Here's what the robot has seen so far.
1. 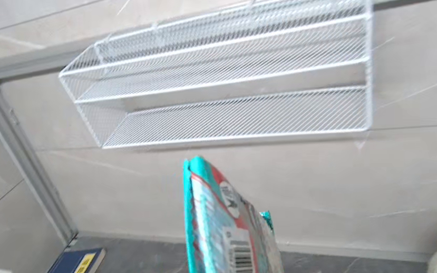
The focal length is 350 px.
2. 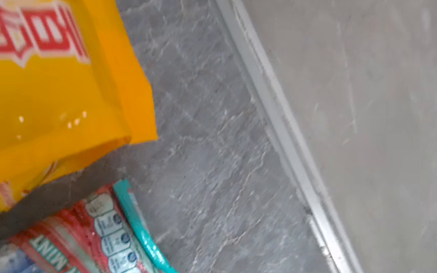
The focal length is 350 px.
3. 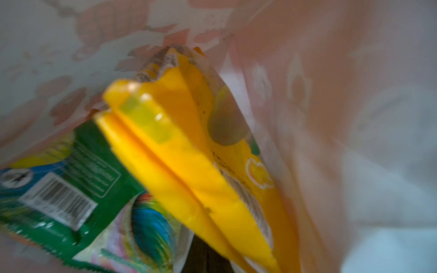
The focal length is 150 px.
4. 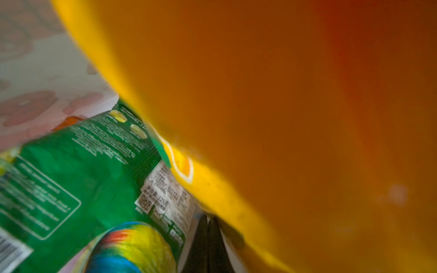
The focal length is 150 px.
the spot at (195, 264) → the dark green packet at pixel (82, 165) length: 3 inches
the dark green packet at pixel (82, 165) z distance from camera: 3 inches
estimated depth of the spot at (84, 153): 3 inches
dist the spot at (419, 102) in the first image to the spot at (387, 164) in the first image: 4 inches
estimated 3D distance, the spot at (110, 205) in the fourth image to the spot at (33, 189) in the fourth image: 1 inch
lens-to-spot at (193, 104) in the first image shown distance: 25 inches
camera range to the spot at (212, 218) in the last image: 3 inches
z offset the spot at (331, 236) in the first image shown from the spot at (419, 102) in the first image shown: 6 inches
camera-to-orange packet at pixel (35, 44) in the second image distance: 4 inches
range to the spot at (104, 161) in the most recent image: 3 inches
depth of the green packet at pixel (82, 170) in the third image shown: 4 inches
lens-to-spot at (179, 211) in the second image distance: 7 inches
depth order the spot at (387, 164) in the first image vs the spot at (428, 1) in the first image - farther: the spot at (387, 164) in the first image
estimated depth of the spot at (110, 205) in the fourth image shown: 3 inches
